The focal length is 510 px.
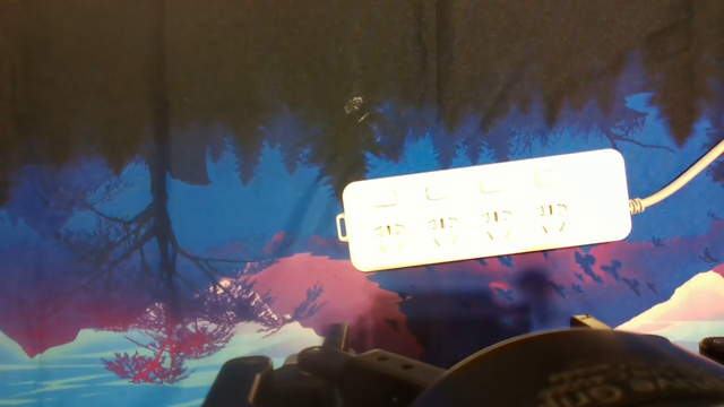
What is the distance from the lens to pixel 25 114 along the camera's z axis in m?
0.428

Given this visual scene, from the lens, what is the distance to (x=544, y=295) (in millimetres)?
427

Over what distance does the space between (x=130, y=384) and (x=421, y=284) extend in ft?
0.846

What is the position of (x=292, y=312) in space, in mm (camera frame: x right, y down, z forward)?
(-64, 89, 427)

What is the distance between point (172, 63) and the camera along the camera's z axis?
0.426 meters

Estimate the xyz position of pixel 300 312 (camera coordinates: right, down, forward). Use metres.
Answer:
(-0.058, 0.089, 0.427)

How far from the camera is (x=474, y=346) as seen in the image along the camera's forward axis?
1.401 ft

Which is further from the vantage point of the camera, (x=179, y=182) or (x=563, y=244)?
(x=179, y=182)

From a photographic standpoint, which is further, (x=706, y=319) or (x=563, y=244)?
(x=706, y=319)

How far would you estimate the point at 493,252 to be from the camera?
0.404 meters

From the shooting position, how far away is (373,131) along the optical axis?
42.8 centimetres

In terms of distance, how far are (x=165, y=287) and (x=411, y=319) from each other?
207mm

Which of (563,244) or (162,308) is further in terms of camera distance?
(162,308)

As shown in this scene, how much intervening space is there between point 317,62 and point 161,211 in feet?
0.592

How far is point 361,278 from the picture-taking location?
427mm

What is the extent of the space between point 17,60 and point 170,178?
0.160 metres

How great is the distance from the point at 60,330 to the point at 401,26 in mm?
382

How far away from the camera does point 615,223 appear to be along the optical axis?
15.76 inches

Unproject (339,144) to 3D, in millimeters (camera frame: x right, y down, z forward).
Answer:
(-25, -52, 428)

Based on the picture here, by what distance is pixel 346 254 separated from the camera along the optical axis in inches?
16.78

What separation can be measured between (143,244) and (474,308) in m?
0.282
